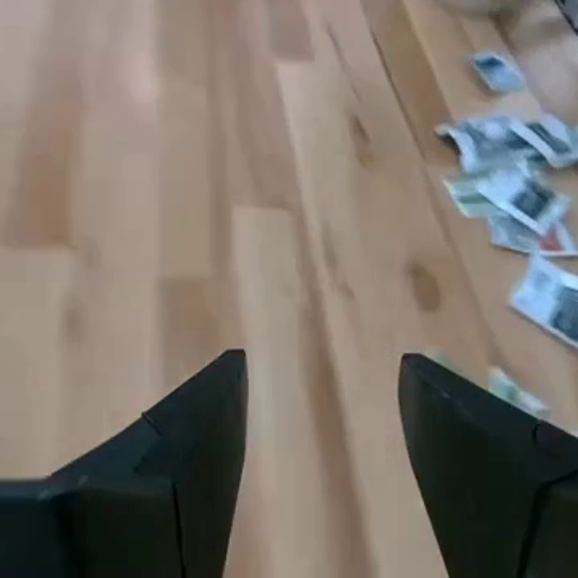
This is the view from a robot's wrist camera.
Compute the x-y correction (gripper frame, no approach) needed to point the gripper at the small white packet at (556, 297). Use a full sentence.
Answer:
The alignment correction needed for the small white packet at (556, 297) in the gripper's frame is 15.3 cm right and 5.4 cm down.
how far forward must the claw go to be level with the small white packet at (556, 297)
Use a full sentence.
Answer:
Moving straight along its axis, the tool tip reaches the level of the small white packet at (556, 297) after 19.8 cm.
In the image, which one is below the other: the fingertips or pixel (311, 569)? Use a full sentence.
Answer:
Pixel (311, 569) appears below the fingertips in the image.
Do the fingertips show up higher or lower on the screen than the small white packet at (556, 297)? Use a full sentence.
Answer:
The fingertips are lower in the frame.
